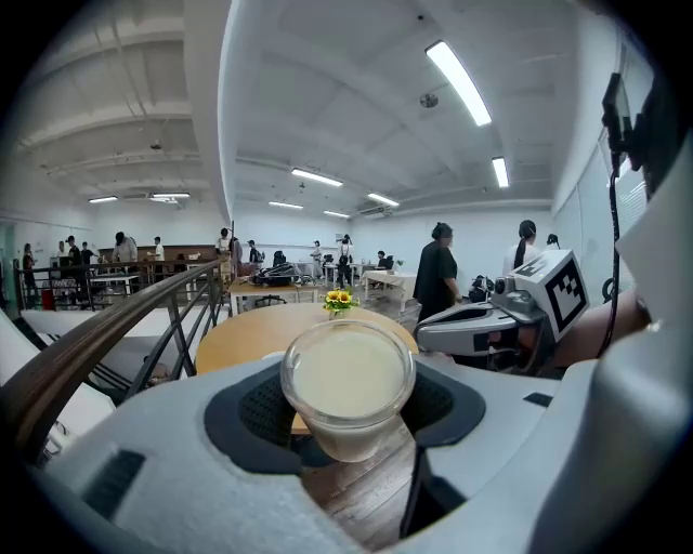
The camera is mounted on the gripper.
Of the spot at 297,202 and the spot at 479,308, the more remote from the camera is the spot at 297,202.
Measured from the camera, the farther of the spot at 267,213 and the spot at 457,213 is the spot at 267,213.
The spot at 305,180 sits 4.63m from the camera.
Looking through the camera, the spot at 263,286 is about 1.73m away.
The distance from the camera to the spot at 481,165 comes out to 3.12m.
